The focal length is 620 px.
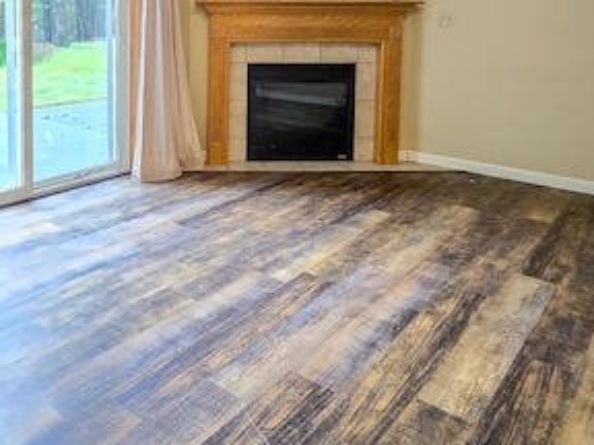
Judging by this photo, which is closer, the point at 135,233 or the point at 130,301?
the point at 130,301

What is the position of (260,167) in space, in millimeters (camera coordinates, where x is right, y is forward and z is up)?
(-326, 5205, 470)

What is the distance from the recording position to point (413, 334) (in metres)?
2.67

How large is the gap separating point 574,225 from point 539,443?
2.37 meters

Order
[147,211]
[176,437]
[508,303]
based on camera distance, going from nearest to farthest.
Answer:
[176,437] < [508,303] < [147,211]

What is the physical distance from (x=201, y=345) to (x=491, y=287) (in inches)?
58.1

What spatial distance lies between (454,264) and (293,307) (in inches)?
40.7

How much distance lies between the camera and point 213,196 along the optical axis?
4350 mm

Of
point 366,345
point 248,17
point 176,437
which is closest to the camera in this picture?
point 176,437

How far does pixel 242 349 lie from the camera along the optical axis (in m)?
2.44

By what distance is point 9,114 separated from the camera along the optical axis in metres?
3.76

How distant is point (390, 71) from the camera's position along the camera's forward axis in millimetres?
5282

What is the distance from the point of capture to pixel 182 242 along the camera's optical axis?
3459 millimetres

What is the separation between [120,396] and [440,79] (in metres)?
4.11

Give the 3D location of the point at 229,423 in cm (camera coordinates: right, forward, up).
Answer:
(-23, 202, -61)

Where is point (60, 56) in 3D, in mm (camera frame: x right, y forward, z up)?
(-1655, 3998, 1158)

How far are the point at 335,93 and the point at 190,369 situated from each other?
3529 mm

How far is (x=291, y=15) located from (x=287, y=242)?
2.26 meters

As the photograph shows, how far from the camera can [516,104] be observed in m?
5.08

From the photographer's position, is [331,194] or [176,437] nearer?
[176,437]

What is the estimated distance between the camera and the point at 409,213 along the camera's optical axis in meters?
4.24

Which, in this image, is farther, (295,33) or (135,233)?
(295,33)

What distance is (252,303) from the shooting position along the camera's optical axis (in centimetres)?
280
